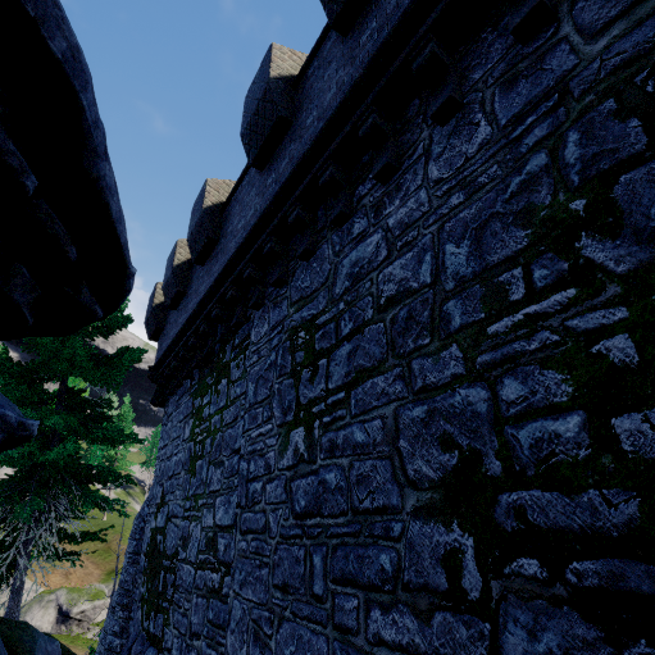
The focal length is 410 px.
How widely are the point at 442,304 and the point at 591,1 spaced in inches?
102

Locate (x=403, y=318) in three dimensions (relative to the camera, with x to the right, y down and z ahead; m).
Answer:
(0.81, -0.09, 4.26)

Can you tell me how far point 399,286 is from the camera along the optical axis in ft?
14.6

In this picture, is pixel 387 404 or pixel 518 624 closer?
pixel 518 624

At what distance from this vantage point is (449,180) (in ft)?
13.6

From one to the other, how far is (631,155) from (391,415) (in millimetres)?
2837

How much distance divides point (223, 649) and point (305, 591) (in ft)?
8.90

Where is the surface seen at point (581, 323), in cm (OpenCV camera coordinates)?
(169, -2, 262)

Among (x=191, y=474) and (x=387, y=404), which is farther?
(x=191, y=474)

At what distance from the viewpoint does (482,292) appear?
3412mm

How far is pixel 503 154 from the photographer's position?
11.7ft

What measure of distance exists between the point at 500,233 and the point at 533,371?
4.05 ft

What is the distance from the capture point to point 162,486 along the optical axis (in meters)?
12.1

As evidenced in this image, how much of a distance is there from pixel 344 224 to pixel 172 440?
931cm

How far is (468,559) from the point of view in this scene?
2.93m

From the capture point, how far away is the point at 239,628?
19.3 feet

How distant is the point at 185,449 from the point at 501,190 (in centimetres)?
994

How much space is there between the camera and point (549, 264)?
9.59ft

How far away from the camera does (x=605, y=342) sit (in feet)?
8.04

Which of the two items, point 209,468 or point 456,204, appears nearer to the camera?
point 456,204

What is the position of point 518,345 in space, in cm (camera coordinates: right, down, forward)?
(145, 14, 299)

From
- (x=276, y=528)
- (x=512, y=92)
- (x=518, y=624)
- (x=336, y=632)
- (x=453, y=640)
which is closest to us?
(x=518, y=624)

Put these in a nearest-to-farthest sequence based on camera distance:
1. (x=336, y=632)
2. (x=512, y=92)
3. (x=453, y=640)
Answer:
(x=453, y=640) < (x=512, y=92) < (x=336, y=632)
